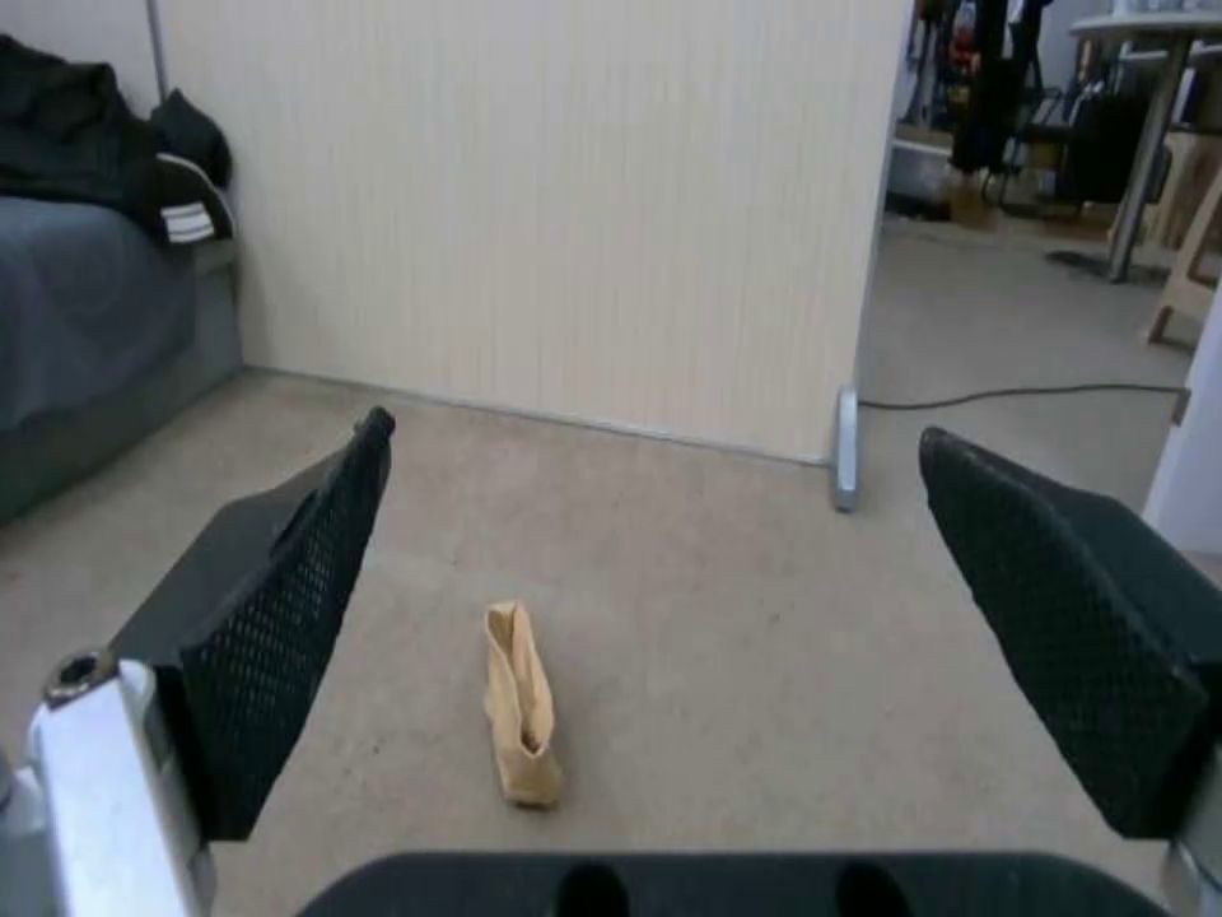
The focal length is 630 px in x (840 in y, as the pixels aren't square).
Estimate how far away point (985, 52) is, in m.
4.275
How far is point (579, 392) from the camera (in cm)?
118.5
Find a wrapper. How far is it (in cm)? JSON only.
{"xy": [519, 706], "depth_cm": 58.2}
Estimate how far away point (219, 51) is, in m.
1.131
